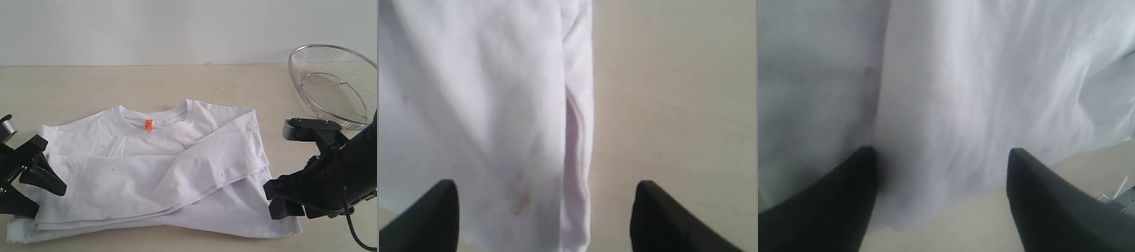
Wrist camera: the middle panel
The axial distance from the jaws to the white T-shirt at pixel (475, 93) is 41 millimetres.
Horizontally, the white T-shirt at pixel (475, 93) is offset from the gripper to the left.
